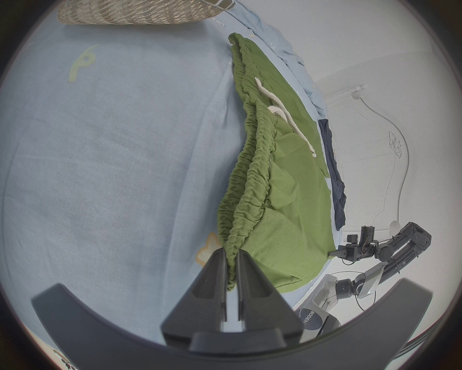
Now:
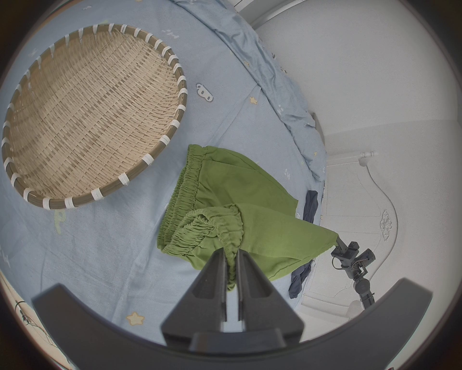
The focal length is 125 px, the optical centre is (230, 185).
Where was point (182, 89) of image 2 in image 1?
out of view
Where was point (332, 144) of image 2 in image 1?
[322, 89]
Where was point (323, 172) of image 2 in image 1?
[324, 106]
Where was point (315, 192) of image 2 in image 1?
[326, 120]
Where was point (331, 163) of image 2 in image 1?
[327, 104]
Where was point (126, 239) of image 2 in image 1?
[190, 82]
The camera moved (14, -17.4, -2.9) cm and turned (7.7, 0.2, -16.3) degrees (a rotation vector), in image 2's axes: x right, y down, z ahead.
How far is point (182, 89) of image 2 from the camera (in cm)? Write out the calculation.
In image 1: out of view, so can't triangulate
Depth: about 13.6 cm
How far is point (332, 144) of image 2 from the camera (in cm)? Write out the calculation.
In image 1: (322, 89)
Lens distortion: too large to triangulate
Depth: about 126.1 cm
